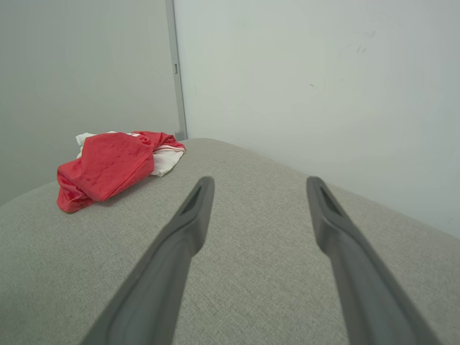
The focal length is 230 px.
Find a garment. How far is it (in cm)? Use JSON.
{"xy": [111, 162], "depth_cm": 39.2}
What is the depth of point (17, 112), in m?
0.637
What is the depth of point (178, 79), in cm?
96.4
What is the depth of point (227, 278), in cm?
26.7
